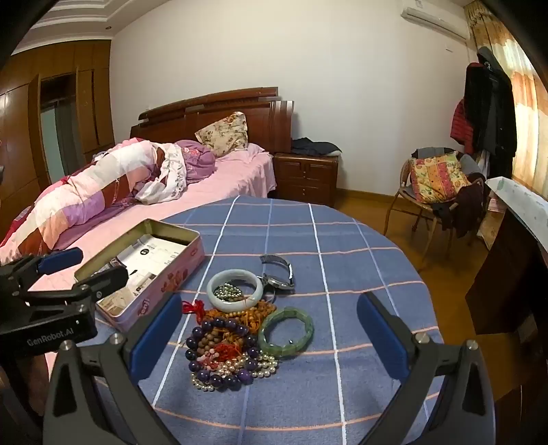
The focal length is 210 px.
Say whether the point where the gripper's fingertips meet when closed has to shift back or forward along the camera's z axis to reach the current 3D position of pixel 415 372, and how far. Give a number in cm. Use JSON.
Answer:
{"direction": "back", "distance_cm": 8.4}

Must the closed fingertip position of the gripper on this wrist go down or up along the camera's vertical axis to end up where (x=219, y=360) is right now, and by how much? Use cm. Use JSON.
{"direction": "down", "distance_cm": 9.6}

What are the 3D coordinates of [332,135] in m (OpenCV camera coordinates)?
(0.623, -0.938, 1.769)

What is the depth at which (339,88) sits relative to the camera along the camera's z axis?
59.15 inches

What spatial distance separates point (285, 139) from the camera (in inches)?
65.89

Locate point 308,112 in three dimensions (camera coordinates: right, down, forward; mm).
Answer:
(386, -1139, 1714)

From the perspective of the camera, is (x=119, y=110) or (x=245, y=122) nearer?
(x=245, y=122)

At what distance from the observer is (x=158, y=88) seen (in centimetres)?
186.5

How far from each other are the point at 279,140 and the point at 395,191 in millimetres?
1279

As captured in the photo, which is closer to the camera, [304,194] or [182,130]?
[304,194]

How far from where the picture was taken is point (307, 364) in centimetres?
19.2

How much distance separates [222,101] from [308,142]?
3.030 ft

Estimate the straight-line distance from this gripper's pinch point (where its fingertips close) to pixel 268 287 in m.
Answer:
0.169

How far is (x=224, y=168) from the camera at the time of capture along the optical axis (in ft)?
4.584

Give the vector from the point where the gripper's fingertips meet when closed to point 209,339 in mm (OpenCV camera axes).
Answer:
(-63, 77, 71)

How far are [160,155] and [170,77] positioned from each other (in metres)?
1.650

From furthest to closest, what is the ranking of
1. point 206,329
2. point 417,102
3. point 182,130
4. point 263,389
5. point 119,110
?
point 119,110, point 182,130, point 417,102, point 206,329, point 263,389

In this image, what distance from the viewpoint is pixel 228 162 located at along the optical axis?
60.75 inches

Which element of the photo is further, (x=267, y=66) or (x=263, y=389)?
(x=267, y=66)

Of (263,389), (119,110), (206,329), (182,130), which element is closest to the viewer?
(263,389)

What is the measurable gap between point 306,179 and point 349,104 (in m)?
0.873

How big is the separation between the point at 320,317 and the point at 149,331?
220 millimetres

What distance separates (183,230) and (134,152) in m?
0.858

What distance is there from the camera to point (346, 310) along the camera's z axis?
0.817ft

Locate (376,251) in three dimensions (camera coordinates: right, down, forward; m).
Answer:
(0.196, 0.032, 0.337)

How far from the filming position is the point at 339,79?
1453mm

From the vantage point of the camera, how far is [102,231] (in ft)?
2.370
